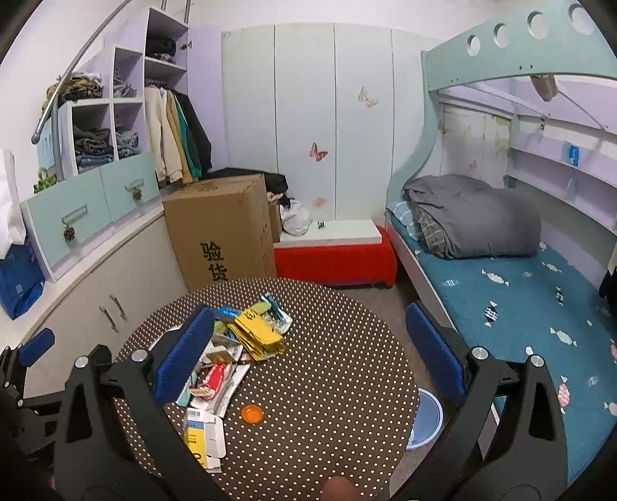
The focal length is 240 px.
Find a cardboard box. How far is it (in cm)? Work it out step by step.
Pixel: (275, 214)
Edge pixels: (272, 201), (278, 242)
Size in the image = sqrt((278 - 272)^2 + (242 - 201)^2) = 41 px
Physical size: about 24.9 cm
Depth = focal length * physical size / size in the image = 240 * 24.9 / 41 = 145.8 cm
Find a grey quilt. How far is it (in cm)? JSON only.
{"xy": [470, 218], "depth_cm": 103.7}
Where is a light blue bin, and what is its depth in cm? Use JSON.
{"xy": [429, 418], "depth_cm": 59.3}
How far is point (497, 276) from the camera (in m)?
0.920
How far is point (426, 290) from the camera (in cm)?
102.0
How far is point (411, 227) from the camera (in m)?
1.390
